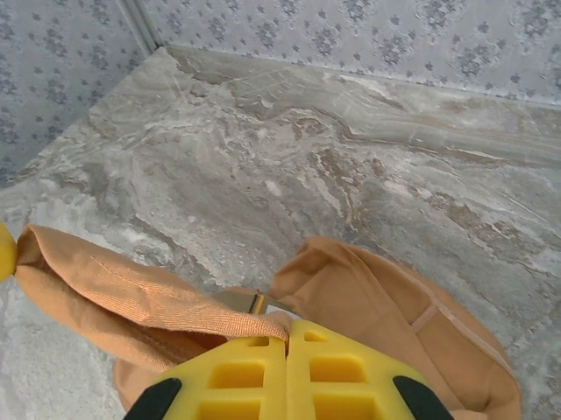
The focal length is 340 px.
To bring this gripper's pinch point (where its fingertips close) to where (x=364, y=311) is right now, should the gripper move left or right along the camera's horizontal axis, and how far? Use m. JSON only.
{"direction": "right", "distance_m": 0.080}

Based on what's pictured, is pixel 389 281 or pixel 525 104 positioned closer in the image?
pixel 389 281

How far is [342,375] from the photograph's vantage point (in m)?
0.073

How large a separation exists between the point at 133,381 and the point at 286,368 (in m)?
0.324

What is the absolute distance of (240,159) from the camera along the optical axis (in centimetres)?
49.3

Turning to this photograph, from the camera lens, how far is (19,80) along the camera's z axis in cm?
59.1

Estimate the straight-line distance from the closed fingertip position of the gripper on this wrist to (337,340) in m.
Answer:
0.020

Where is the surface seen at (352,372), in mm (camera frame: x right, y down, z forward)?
(15, 34, 71)

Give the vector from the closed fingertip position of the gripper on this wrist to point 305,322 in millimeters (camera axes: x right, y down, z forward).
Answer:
(5, -6, -3)

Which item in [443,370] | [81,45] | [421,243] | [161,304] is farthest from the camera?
[81,45]

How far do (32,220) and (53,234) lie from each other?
45.8 cm

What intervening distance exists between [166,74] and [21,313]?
476 millimetres

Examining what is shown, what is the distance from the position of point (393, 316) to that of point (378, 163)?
20.3 cm

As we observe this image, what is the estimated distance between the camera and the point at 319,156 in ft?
1.543

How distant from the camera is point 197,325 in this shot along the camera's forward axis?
9.1 cm

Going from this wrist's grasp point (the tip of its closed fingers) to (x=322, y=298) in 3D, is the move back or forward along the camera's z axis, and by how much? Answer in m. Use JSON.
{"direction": "forward", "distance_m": 0.254}

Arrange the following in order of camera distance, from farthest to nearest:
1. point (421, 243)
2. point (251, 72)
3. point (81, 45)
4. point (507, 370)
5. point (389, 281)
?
point (81, 45) → point (251, 72) → point (421, 243) → point (389, 281) → point (507, 370)

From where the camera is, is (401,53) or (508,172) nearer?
(508,172)

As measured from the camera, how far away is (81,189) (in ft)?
1.697

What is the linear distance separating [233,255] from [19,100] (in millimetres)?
516

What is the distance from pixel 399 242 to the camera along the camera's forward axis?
37.5 centimetres

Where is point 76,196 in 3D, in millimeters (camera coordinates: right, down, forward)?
(-308, -21, 510)

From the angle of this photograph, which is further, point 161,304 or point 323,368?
point 161,304

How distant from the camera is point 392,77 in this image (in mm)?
542

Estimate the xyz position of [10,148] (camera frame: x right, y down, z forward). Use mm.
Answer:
(-488, -112, 611)

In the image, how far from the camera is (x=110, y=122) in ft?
1.982

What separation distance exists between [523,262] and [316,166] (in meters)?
0.256
